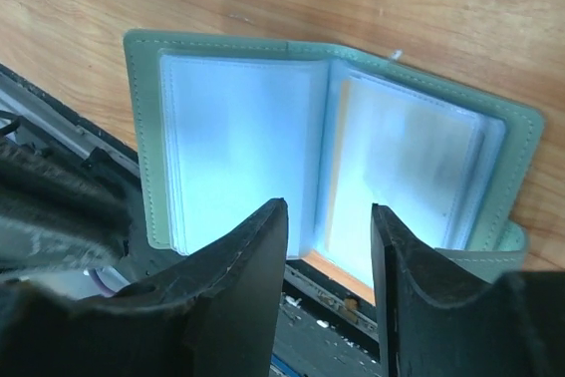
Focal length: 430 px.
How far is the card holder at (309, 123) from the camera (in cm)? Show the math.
Actual span ≈ 14.3 cm
Edges: (137, 136), (519, 186)
Span in pixels = √((519 - 137)² + (186 - 136)²) = 385 px
Distance = focal length · actual span / span in pixels = 430 · 14.3 / 385 = 16.0 cm
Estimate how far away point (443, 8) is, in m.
0.141
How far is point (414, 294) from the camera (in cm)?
6.8
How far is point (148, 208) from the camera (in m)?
0.180
